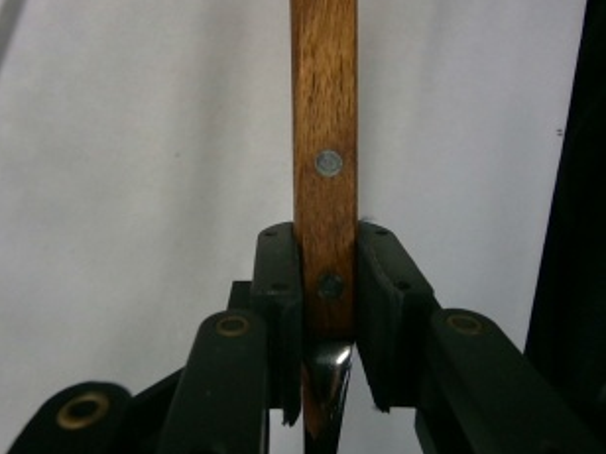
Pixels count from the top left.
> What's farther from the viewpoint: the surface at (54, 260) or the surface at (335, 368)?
surface at (54, 260)
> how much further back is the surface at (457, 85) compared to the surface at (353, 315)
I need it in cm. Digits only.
8.1
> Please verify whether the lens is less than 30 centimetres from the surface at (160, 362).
Yes
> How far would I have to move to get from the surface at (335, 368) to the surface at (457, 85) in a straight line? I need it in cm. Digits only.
13.1
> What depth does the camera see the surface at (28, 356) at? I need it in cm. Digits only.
14.2
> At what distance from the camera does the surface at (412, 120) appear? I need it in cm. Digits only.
16.7
